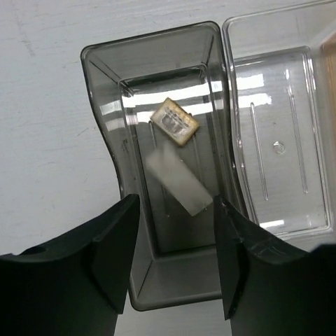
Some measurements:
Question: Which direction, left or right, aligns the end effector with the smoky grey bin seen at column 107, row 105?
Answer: left

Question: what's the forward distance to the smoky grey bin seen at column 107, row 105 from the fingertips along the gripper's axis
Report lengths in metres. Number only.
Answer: 0.062

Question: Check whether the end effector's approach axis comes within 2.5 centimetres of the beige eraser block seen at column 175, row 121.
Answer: Yes

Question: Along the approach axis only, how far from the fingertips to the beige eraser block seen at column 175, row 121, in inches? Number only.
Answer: 3.1

